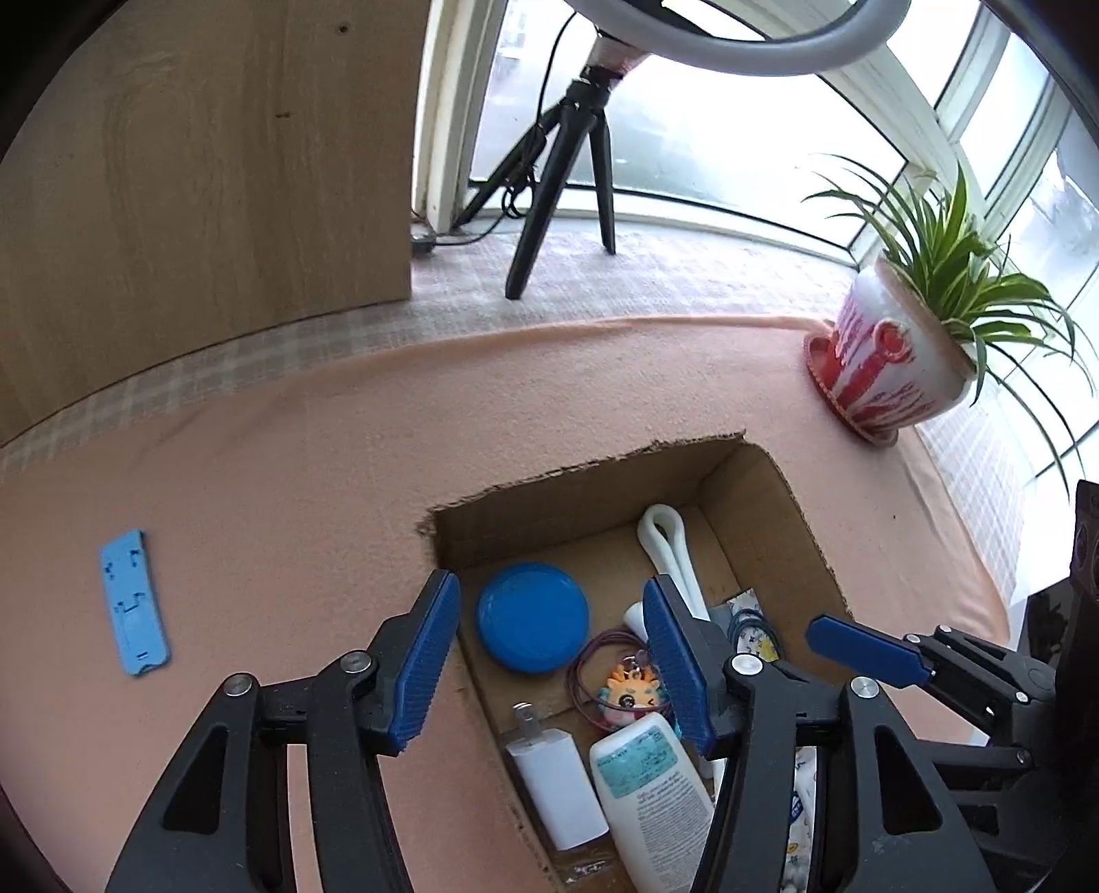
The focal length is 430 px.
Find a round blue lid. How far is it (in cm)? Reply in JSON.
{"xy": [534, 624], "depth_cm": 18.0}
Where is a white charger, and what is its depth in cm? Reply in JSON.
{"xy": [557, 789], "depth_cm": 13.3}
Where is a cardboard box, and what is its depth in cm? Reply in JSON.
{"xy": [776, 494], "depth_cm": 19.8}
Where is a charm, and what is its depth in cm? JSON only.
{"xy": [622, 687], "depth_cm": 17.8}
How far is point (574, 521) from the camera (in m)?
0.20
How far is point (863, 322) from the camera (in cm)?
30.3
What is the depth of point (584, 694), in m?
0.18
